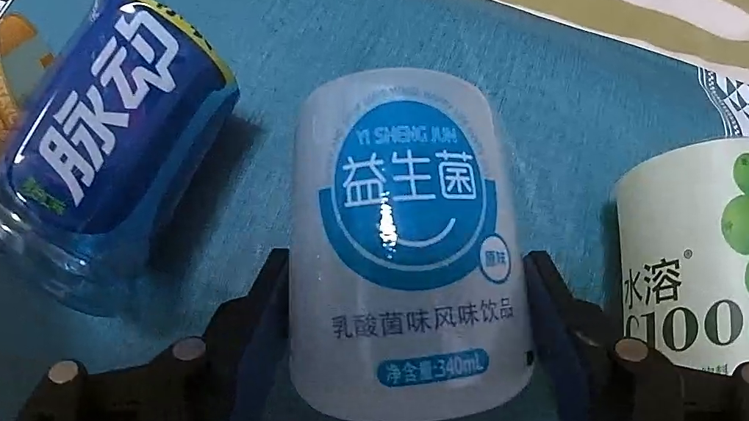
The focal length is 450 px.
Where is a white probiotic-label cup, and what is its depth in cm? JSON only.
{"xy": [405, 256], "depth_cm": 8.6}
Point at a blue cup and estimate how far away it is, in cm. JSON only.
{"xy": [111, 160], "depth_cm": 9.9}
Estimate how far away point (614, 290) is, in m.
0.145
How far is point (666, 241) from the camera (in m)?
0.109
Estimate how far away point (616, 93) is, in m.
0.181
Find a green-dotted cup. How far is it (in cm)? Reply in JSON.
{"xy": [714, 276], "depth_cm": 9.4}
